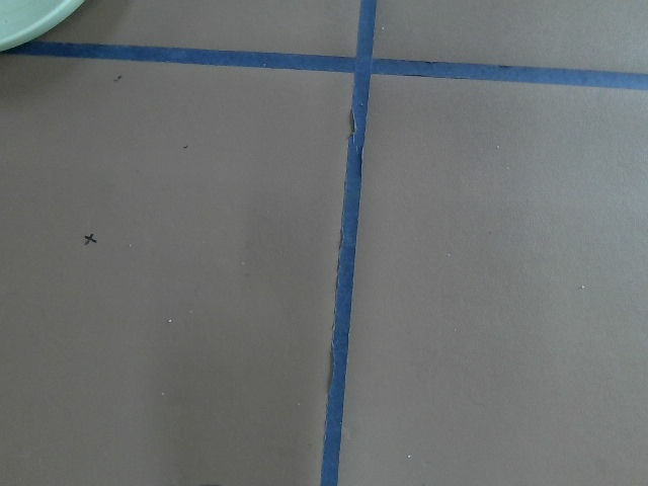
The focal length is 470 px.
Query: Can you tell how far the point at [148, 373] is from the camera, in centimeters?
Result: 29.8 cm
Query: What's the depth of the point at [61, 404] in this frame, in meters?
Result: 0.300 m
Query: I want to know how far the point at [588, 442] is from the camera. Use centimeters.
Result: 28.3 cm
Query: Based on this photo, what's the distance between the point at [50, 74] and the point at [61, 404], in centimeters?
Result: 21.7 cm
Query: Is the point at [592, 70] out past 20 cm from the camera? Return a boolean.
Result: true
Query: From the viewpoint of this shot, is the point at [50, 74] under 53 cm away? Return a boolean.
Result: true
